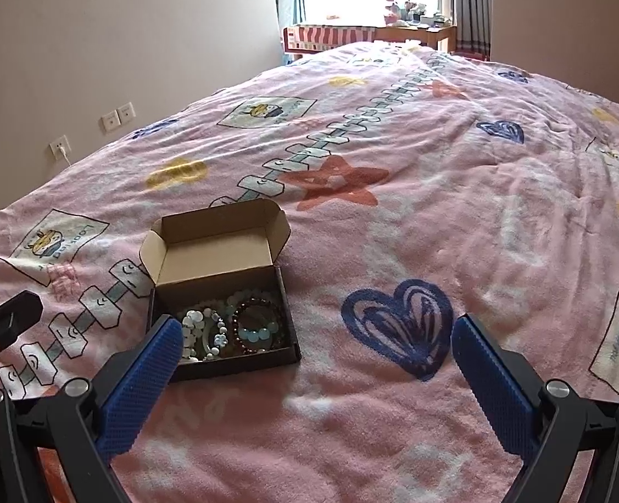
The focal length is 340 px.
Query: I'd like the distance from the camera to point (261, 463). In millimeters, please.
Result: 249 mm
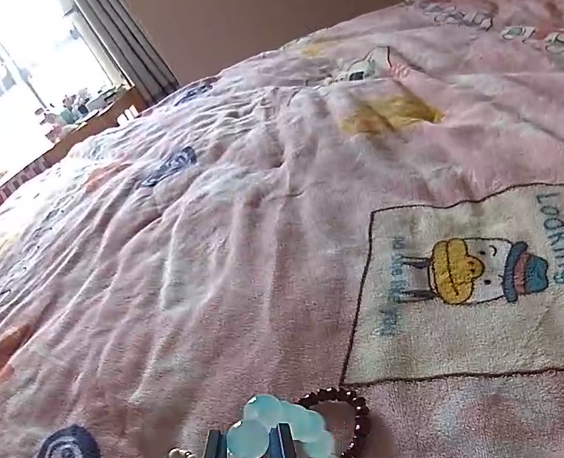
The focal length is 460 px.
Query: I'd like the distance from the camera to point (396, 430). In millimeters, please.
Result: 206 mm
